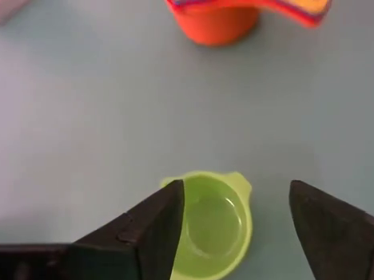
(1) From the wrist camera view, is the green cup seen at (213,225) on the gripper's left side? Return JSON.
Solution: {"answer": true}
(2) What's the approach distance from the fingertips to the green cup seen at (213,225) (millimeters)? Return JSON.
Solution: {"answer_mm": 57}
